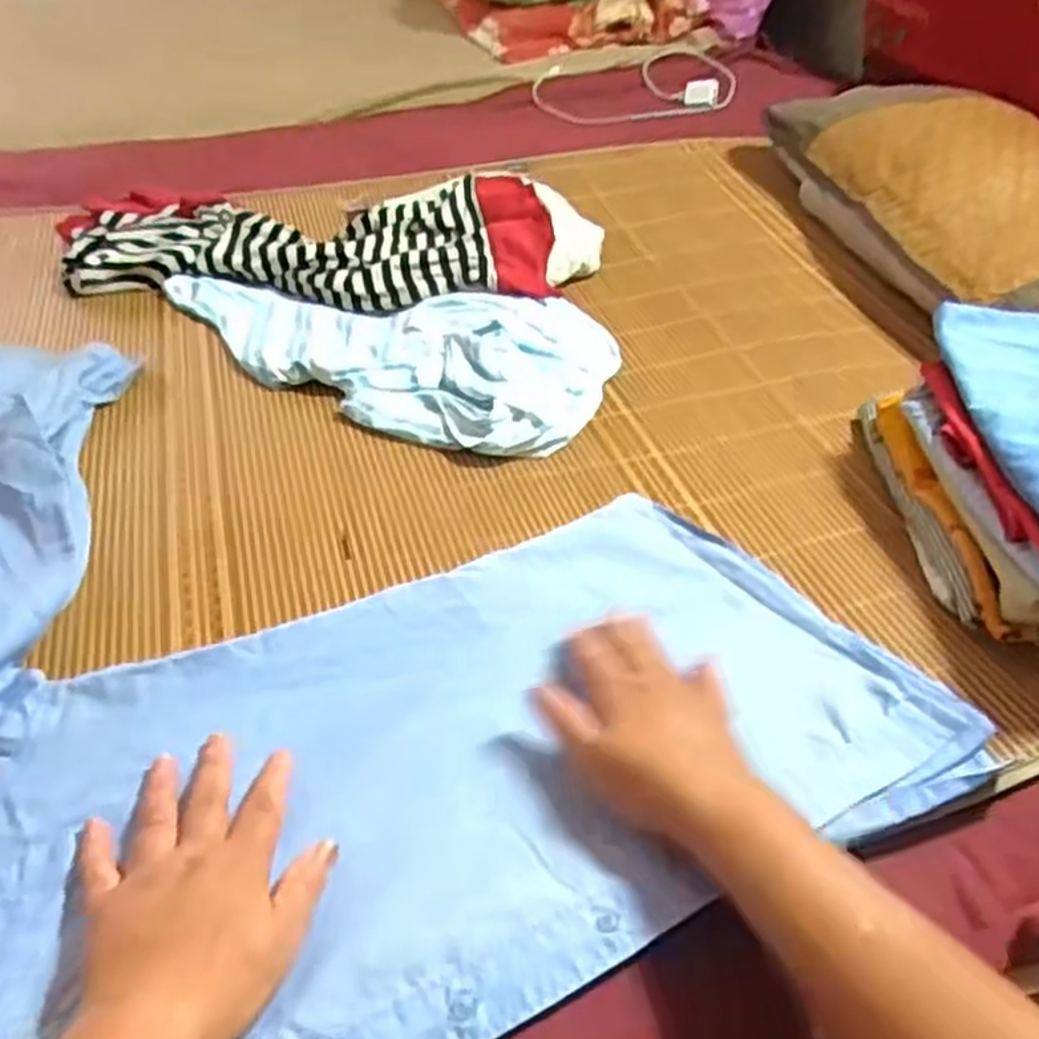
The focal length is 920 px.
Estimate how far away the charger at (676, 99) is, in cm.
145.6
